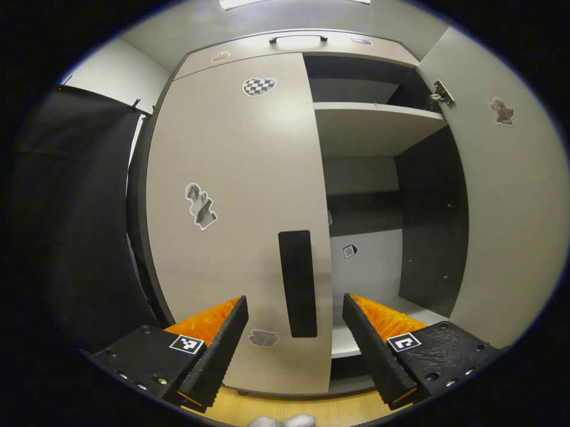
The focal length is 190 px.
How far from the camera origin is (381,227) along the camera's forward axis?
0.472m

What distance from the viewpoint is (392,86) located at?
28.7cm

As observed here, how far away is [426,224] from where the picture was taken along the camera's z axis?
334 millimetres

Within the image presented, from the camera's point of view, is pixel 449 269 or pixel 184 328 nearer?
pixel 184 328

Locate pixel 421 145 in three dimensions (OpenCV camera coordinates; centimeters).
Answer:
(28.7, -16.9, 30.5)

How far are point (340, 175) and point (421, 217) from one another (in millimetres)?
246

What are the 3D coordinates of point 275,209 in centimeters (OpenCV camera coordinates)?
(-1.0, -0.5, 20.0)

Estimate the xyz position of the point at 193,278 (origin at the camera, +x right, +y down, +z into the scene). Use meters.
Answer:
(-0.117, 0.091, 0.207)

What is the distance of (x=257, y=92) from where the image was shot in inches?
8.17

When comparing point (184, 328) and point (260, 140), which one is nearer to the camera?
point (184, 328)

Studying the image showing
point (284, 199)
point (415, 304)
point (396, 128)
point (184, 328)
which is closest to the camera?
point (184, 328)

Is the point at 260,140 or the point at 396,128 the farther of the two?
the point at 396,128

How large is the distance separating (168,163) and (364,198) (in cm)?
45.7

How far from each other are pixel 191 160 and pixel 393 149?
0.429 meters

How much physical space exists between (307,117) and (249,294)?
0.814ft

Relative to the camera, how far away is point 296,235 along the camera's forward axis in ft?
0.603

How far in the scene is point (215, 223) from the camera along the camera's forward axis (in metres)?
0.205

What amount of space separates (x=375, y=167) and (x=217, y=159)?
1.401ft

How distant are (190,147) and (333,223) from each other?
39.9 centimetres

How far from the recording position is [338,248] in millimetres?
491

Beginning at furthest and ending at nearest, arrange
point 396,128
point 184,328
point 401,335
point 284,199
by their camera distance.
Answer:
point 396,128 → point 284,199 → point 184,328 → point 401,335

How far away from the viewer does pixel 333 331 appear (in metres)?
0.341

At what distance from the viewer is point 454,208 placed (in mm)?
233
